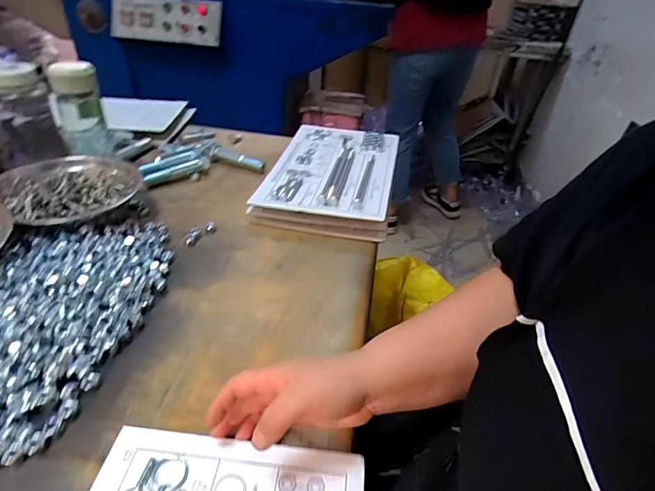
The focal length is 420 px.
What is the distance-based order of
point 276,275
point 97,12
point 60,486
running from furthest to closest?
point 97,12
point 276,275
point 60,486

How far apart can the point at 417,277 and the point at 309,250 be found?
540 mm

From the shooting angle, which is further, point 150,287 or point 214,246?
point 214,246

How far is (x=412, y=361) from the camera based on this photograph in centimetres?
35.1

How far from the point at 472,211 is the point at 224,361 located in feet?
6.732

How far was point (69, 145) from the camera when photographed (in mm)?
797

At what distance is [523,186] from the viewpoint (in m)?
2.201

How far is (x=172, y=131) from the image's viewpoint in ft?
3.575

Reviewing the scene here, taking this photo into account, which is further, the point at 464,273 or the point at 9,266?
the point at 464,273

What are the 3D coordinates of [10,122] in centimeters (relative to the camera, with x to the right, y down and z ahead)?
(-58.0, -22.6, 77.5)

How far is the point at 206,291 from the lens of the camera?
56.6 cm

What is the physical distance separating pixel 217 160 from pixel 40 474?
25.20 inches

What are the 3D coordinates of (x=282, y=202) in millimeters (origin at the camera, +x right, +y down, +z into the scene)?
(-73, -70, 692)

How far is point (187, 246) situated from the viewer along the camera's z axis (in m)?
0.644

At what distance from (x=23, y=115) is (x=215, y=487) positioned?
2.434ft

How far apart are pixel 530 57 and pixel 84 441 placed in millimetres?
2278

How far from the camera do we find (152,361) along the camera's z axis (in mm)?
467

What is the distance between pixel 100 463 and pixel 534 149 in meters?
2.338

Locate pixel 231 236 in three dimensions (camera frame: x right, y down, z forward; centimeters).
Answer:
(-15.4, -1.5, 68.4)

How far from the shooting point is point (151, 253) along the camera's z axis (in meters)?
0.611

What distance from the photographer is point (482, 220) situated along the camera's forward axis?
7.130 feet

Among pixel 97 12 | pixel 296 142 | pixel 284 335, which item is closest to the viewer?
pixel 284 335

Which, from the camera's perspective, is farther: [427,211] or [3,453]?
[427,211]
